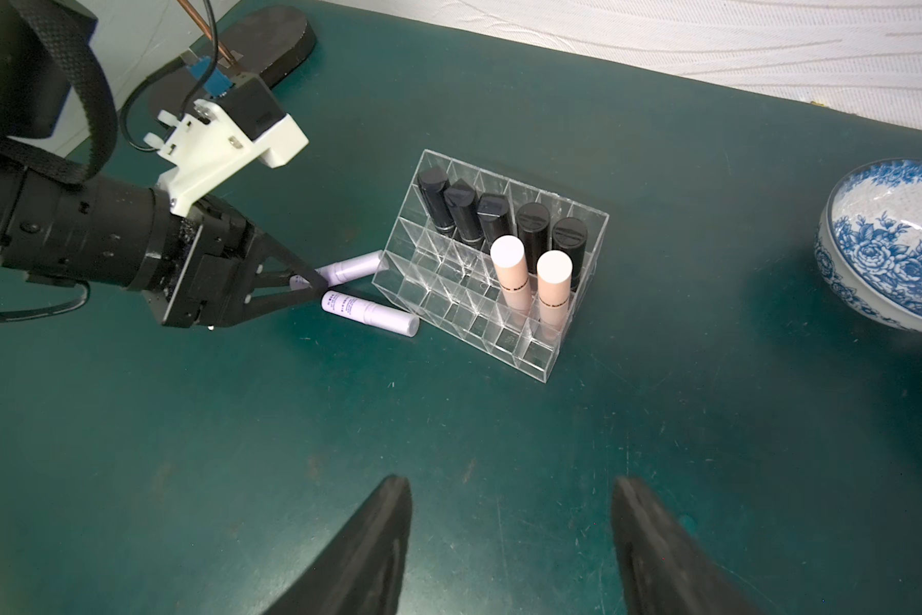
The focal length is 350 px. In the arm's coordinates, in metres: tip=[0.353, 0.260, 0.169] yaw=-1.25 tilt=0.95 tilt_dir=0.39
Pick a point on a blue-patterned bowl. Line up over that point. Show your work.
Blue-patterned bowl: pixel (907, 245)
Spot straight below the gripper: (525, 497)
Gap right in the picture ≈ 0.284 m
Gap up in the picture ≈ 0.154 m
Picture right, in the arm's axes = (cos(yaw), sin(yaw)) = (cos(-1.25), sin(-1.25)) = (0.315, -0.949)
Picture up, in the arm's axes = (-sin(yaw), cos(yaw)) = (0.949, 0.315)
Move = gap right × picture right + gap up × picture up = 0.284 × (0.315, -0.949) + 0.154 × (0.949, 0.315) = (0.236, -0.221) m
Goal = tip + move = (0.353, 0.260) + (0.236, -0.221) = (0.589, 0.039) m
Length of the move = √(0.236² + (-0.221)²) = 0.323 m
Lined up to begin with (within 0.02 m)? 0.323 ≥ 0.02, so no
